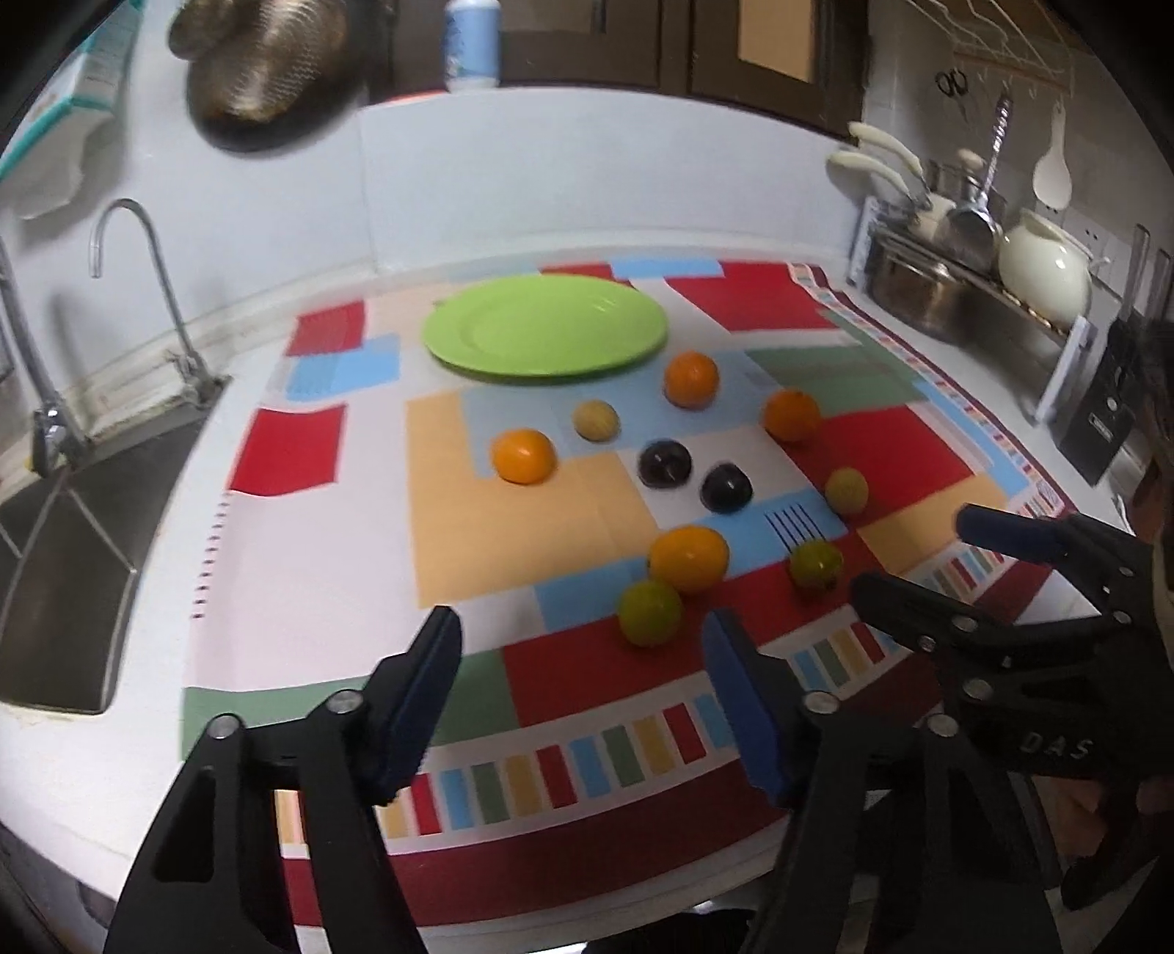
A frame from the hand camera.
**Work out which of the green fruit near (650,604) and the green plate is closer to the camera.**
the green fruit

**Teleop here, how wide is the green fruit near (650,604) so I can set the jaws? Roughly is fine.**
1 inch

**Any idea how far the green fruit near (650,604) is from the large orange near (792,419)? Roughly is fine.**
7 inches

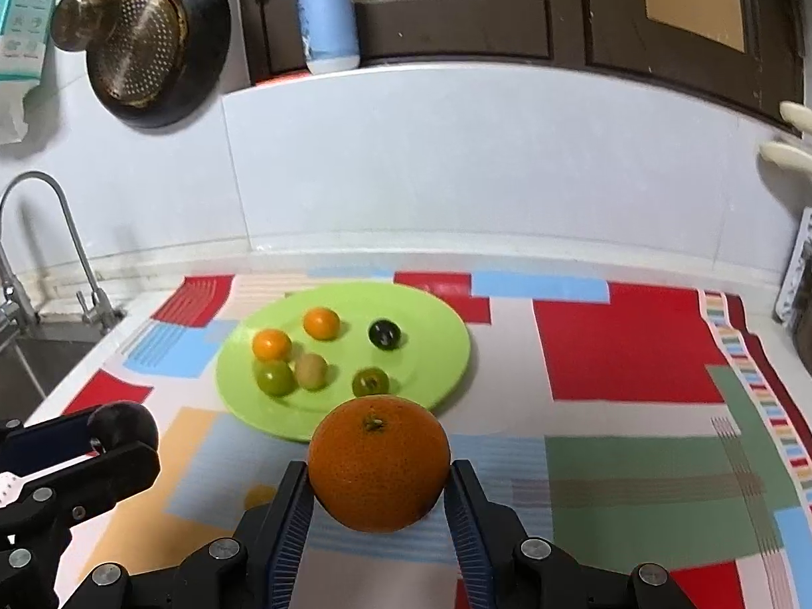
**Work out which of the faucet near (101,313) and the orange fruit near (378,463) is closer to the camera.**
the orange fruit

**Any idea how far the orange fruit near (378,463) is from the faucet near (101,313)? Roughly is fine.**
22 inches

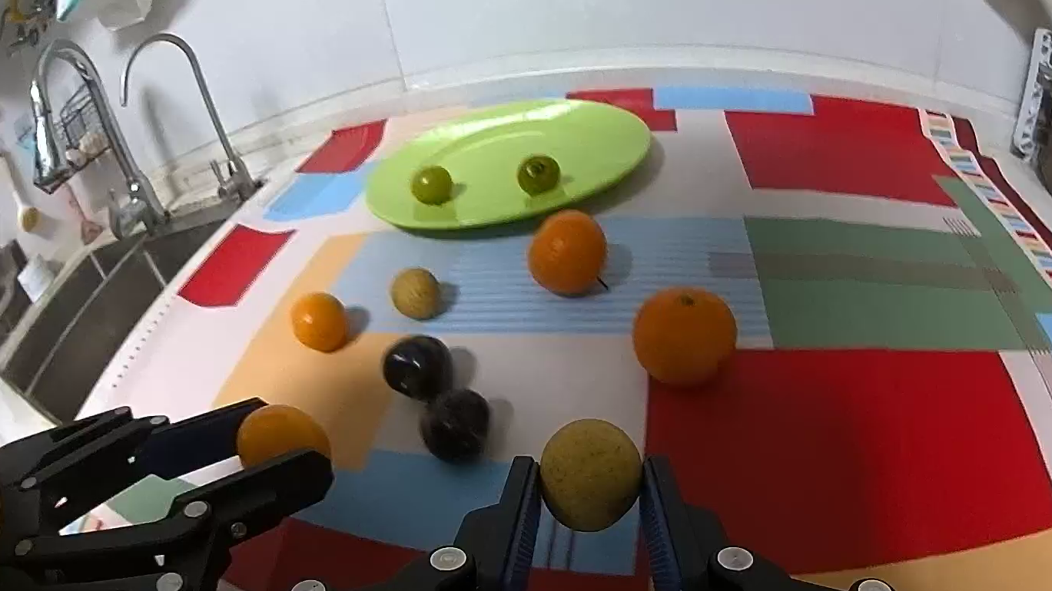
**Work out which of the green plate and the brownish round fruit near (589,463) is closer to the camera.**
the brownish round fruit

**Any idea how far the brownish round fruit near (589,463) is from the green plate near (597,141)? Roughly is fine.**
12 inches

